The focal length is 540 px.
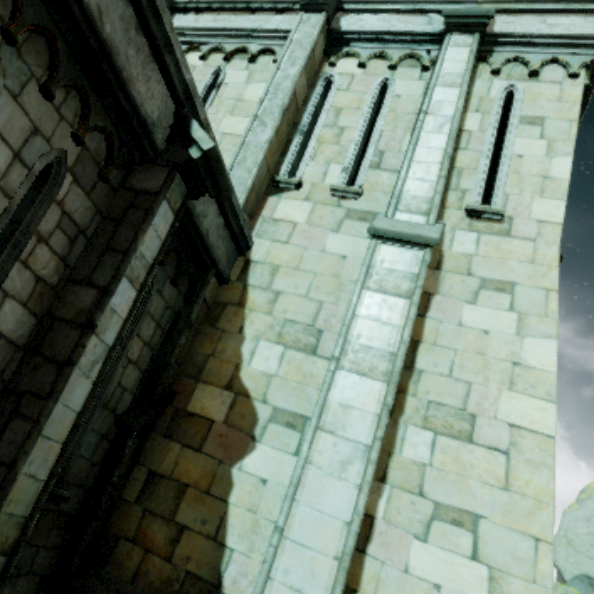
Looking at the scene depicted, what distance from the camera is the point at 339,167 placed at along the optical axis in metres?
8.73

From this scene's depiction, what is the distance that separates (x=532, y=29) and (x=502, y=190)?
10.1 feet

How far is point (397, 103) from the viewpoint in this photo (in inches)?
361

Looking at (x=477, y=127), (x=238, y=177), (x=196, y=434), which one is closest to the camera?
(x=196, y=434)

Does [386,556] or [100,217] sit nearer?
[100,217]

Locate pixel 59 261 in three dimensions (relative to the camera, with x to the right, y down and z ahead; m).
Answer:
(-2.16, -0.33, 4.58)

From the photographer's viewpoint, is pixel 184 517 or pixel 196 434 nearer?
pixel 184 517

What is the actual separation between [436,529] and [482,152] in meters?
5.32

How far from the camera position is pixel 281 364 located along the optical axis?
714cm

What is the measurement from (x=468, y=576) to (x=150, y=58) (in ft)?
19.3

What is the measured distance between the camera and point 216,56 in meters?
10.5

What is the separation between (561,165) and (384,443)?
472 centimetres

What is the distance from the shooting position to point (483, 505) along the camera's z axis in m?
6.13

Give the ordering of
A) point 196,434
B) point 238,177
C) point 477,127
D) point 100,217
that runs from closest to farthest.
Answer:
1. point 100,217
2. point 196,434
3. point 238,177
4. point 477,127

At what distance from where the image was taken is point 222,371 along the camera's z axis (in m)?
7.17

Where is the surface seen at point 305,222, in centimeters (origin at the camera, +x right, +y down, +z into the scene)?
(8, -116, 831)

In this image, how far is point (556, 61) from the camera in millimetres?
9046

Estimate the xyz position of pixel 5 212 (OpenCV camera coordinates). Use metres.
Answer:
(-2.26, -0.66, 3.82)

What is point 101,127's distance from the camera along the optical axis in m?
4.60

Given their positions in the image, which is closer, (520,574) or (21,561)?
(21,561)

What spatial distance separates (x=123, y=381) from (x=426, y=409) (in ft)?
11.6

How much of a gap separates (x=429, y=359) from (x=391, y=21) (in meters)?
6.33

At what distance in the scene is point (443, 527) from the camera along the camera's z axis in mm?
6052
